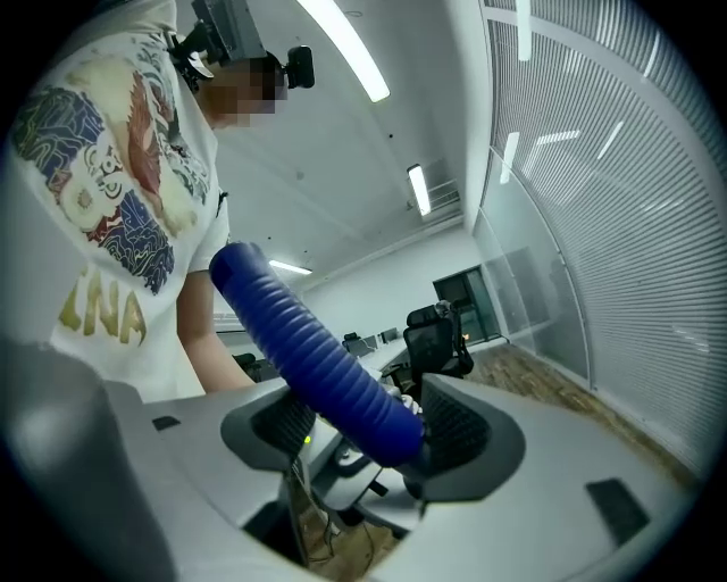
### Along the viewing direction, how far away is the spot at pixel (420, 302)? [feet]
roughly 13.8 ft

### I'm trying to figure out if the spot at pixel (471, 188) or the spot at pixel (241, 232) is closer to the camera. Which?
the spot at pixel (471, 188)

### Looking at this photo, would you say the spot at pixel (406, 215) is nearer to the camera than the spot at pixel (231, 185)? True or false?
false

